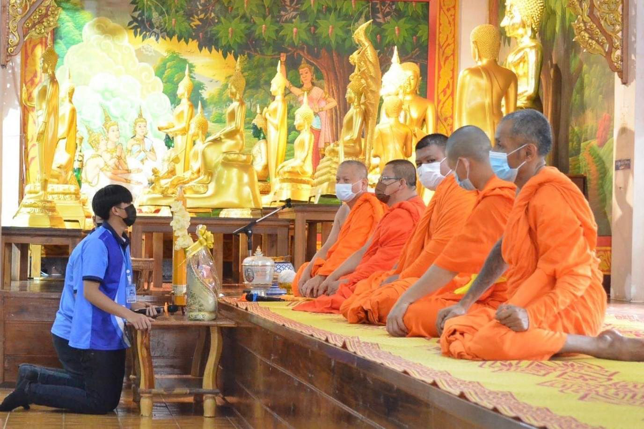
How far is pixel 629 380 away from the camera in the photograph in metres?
2.67

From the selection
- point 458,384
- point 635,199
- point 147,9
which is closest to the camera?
point 458,384

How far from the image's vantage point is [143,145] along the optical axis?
38.9 ft

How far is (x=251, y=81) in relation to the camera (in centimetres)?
1203

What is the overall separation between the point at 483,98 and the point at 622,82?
1.75 m

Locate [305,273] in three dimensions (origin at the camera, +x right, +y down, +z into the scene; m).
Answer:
(-0.10, 0.36, 5.99)

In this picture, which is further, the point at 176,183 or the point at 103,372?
the point at 176,183

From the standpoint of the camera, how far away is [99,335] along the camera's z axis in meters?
4.69

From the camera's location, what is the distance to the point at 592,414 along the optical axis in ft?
6.91

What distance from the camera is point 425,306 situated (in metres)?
3.75

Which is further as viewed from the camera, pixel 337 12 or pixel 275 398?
pixel 337 12

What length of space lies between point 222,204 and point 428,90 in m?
4.08

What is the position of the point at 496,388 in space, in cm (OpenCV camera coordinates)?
(43, 43, 244)

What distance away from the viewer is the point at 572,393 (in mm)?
2396

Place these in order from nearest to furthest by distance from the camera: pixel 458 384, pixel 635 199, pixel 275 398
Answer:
pixel 458 384 → pixel 275 398 → pixel 635 199

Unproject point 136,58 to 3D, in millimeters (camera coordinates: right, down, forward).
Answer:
(-2248, -1888, 11898)

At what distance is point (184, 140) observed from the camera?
11.5 m

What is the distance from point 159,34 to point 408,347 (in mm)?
9239

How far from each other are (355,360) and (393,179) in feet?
7.35

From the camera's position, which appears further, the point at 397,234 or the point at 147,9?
the point at 147,9

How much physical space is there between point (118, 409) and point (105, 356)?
15.4 inches

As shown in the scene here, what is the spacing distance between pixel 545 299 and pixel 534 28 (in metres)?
6.93

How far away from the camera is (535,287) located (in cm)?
313
